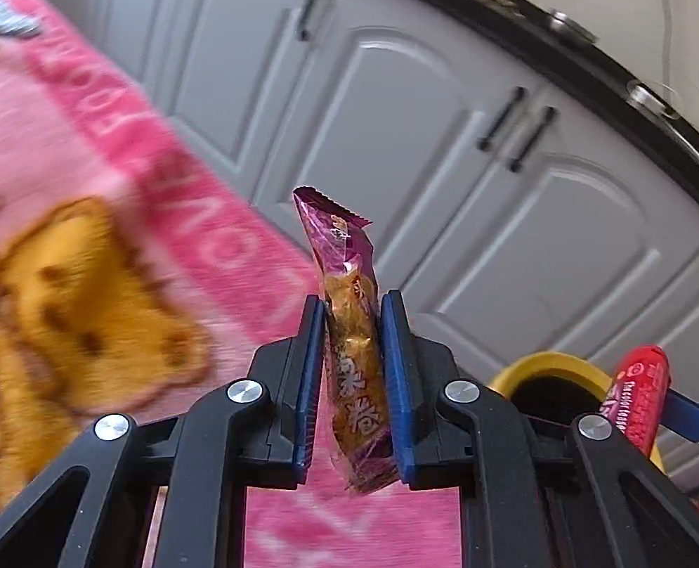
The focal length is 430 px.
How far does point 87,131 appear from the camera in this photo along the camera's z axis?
285 millimetres

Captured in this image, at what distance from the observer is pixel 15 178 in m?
0.227

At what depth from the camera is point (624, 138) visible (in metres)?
0.538

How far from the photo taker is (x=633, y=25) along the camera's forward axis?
797 mm

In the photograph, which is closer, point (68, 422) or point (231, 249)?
point (68, 422)

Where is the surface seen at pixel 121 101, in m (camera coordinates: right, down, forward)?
(-0.200, -0.151, 0.314)

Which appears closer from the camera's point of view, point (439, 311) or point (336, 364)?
point (336, 364)

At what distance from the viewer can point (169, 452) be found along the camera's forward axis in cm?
7.1

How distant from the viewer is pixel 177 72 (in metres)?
0.906

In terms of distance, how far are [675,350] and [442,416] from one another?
0.855 meters

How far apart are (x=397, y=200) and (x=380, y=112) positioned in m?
0.169

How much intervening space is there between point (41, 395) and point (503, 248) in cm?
72.7

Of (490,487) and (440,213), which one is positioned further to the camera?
(440,213)

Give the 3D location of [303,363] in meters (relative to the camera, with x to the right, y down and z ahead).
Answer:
(-0.010, 0.017, 0.090)

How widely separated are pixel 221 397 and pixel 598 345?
845mm

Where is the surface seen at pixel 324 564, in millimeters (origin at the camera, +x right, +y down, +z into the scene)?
(-12, 140, 180)

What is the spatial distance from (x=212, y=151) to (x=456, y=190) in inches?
23.63

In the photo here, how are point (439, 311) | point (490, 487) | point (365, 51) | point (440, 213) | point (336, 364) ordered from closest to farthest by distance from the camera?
point (490, 487), point (336, 364), point (365, 51), point (440, 213), point (439, 311)

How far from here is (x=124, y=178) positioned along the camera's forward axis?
0.257m

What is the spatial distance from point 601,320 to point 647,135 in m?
0.356

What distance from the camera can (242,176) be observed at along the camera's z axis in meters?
0.971

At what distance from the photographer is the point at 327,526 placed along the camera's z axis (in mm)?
195

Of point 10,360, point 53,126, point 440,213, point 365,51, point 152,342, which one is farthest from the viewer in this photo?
point 440,213
